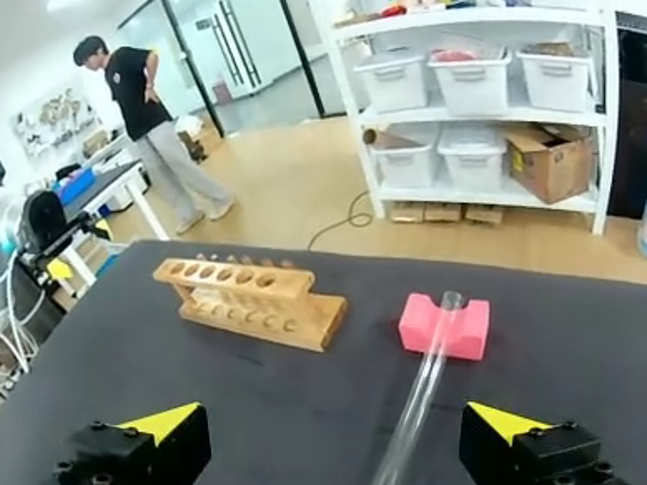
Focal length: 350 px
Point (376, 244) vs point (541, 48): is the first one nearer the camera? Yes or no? no
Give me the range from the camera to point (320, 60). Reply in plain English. The z-distance from the camera to point (320, 60) is 3.37 meters.
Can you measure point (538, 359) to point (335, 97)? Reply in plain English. The distance from point (538, 359) to point (335, 97) is 3.74 meters.
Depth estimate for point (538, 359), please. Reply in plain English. As far as I can tell, point (538, 359) is 0.27 meters from the camera.
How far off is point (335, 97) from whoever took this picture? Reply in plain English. Along the camera's viewing axis, point (335, 97) is 3.60 meters out.
